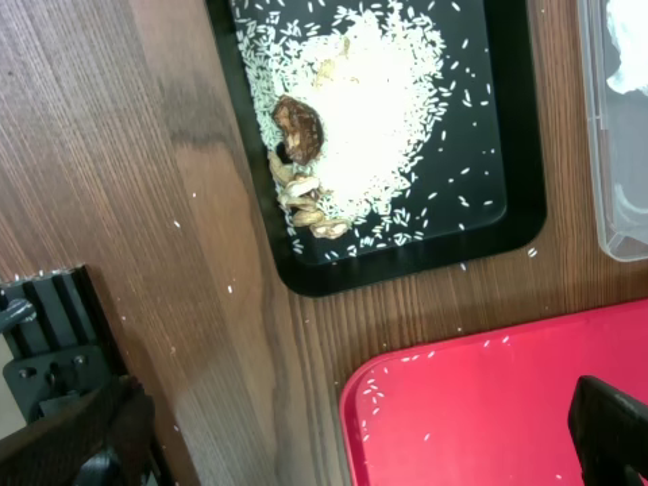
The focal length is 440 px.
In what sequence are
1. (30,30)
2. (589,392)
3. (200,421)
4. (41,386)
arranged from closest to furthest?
(589,392) → (30,30) → (41,386) → (200,421)

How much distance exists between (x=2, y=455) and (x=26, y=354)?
0.316 m

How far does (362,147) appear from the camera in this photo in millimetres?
314

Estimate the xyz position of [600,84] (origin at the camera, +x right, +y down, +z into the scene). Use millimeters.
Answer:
(206, -119, 309)

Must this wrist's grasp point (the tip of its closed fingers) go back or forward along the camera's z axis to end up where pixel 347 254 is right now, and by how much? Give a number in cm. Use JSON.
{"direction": "forward", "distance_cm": 23.8}

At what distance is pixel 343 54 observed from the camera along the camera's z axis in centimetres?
30.0

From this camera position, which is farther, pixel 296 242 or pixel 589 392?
pixel 296 242

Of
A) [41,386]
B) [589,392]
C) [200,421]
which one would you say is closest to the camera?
[589,392]

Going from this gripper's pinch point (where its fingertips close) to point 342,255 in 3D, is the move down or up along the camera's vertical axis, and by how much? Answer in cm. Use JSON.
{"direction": "up", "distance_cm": 2.4}

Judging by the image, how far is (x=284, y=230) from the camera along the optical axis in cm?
32.6

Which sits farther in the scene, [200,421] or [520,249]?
[200,421]

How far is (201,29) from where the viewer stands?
0.299 metres

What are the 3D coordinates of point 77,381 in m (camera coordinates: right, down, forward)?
(-0.174, 0.098, 0.324)

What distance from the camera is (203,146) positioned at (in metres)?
0.317

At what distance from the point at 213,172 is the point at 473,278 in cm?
21.6

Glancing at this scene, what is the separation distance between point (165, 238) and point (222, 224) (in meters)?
0.042

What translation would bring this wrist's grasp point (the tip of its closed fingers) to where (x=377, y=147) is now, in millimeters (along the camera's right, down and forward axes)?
(32, -103, 220)

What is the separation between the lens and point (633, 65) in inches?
11.66

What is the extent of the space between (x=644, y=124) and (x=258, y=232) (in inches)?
12.00

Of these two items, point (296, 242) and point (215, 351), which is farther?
point (215, 351)

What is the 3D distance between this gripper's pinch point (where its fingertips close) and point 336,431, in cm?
30.8

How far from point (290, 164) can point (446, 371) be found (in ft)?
0.700

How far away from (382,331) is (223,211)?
0.512 feet

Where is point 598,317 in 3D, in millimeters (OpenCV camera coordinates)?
(237, 65, 357)

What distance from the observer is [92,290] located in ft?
1.101

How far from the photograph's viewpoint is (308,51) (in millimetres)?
299

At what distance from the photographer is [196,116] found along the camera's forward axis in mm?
313
